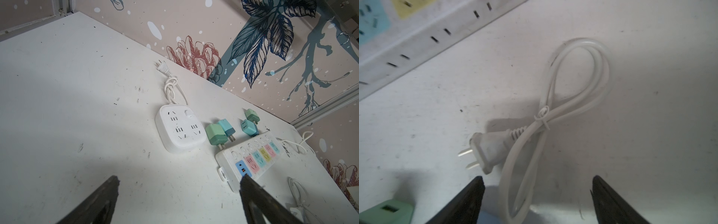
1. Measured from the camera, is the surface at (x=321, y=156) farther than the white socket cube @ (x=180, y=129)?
Yes
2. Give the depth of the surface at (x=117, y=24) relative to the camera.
Approximately 44.2 cm
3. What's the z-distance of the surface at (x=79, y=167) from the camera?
Approximately 16.5 cm
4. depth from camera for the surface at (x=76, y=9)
Approximately 41.0 cm
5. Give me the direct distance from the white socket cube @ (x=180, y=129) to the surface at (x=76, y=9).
Approximately 50.8 cm
